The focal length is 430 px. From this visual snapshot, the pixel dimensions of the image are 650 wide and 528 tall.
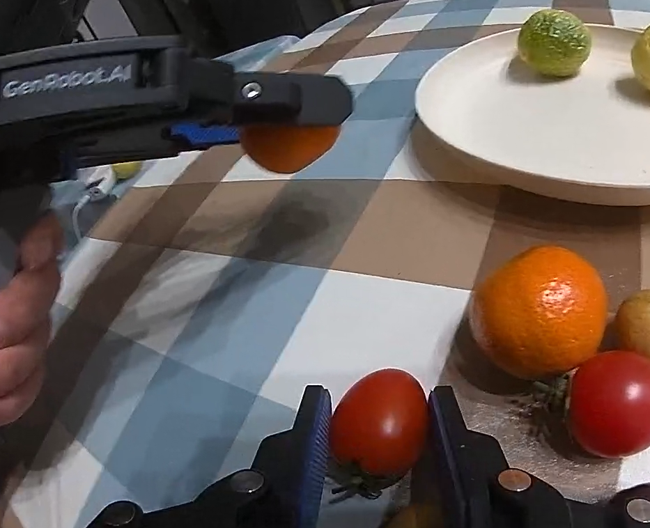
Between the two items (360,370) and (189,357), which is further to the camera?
(189,357)

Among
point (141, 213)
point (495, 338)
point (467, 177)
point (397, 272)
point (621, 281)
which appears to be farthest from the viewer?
point (141, 213)

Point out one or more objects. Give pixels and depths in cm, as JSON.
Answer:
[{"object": "glossy oval tomato", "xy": [379, 423], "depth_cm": 10.9}, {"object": "plate", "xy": [588, 143], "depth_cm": 18.2}, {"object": "worktop", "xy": [233, 303], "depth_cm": 20.4}]

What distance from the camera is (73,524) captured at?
15.0 centimetres

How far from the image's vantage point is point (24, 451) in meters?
0.20

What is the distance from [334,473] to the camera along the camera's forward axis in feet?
0.41

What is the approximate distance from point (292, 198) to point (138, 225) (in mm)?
146

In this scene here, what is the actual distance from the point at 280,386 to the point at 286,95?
10.5 cm

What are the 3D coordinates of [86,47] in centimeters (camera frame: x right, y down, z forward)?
(-5.9, -5.3, 8.2)

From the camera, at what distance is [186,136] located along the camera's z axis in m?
0.18

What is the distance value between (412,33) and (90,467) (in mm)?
448

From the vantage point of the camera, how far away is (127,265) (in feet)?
0.91

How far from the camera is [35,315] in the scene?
0.421ft

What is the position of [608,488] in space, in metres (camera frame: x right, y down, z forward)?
(0.079, 0.063, 0.089)

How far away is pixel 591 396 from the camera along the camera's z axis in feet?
0.29

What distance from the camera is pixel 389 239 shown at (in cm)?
19.1

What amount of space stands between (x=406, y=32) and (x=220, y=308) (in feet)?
1.16

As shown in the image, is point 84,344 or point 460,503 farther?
point 84,344
